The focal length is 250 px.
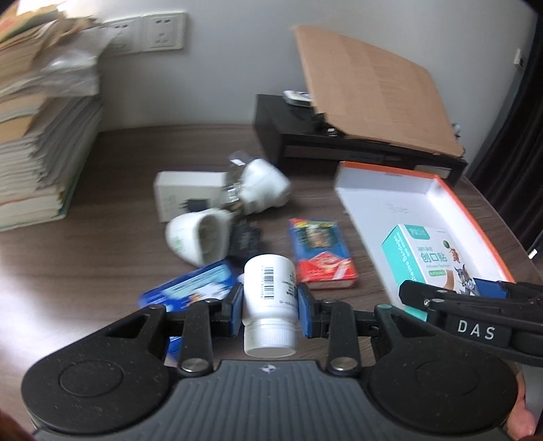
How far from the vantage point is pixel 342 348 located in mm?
68

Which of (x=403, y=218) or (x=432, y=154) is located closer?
(x=403, y=218)

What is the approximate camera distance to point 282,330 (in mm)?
120

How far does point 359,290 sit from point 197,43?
497mm

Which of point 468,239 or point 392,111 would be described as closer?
point 468,239

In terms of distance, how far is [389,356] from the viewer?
0.059m

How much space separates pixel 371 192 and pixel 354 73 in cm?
23.0

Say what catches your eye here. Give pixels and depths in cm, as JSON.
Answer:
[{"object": "blue pack", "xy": [193, 288], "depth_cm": 20.1}, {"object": "small white box", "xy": [187, 193], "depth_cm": 26.1}, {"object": "bandage box", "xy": [424, 257], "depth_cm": 16.7}, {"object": "red-and-blue pack", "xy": [318, 254], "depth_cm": 26.8}, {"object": "white pill bottle", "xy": [270, 288], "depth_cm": 13.0}, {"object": "black riser", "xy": [339, 142], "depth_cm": 35.8}]

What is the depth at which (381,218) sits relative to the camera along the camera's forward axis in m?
0.354

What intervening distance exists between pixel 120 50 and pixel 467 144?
1096 millimetres

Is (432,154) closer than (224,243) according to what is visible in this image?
No

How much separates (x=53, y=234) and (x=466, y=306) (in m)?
0.413

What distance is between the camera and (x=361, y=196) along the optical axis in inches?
15.13

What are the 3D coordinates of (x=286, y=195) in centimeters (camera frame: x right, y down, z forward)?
(2.0, -4.5, 31.1)

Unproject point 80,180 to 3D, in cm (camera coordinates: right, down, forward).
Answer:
(-30.2, -8.2, 31.5)

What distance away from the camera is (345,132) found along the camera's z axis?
0.338 metres

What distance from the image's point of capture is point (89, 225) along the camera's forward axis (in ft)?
0.860

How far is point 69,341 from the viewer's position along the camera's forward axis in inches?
6.50
